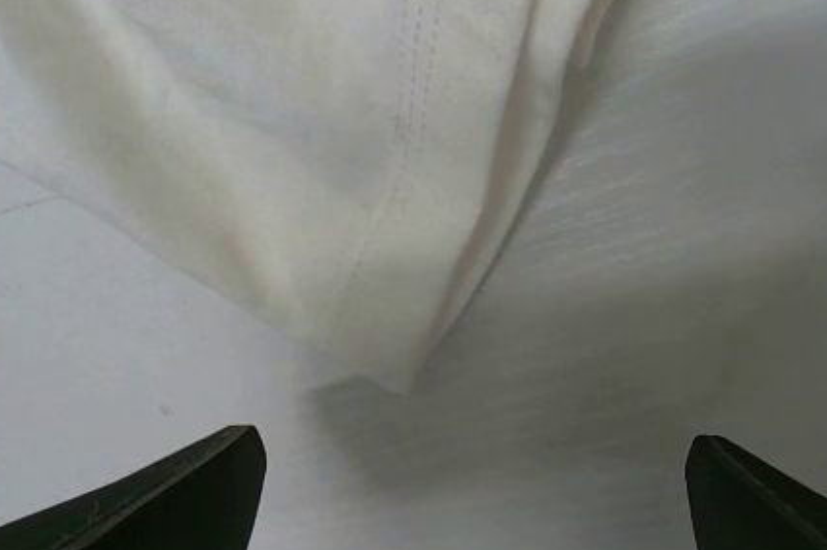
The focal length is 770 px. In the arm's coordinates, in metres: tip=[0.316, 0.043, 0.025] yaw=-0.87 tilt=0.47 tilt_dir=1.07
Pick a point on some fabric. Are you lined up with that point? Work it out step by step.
Fabric: at (298, 88)
Spot straight below the gripper: (488, 418)
Gap right in the image ≈ -0.033 m
Gap up in the image ≈ 0.066 m
Image right, in the arm's axes = (cos(yaw), sin(yaw)) = (cos(-0.87), sin(-0.87)) = (0.645, -0.764)
Image up, in the arm's axes = (-sin(yaw), cos(yaw)) = (0.764, 0.645)
Move = gap right × image right + gap up × image up = -0.033 × (0.645, -0.764) + 0.066 × (0.764, 0.645) = (0.029, 0.068) m
New position = tip + move = (0.316, 0.043) + (0.029, 0.068) = (0.345, 0.111) m
Distance to move = √(0.029² + 0.068²) = 0.074 m
Lined up (within 0.02 m)? 0.074 ≥ 0.02, so no
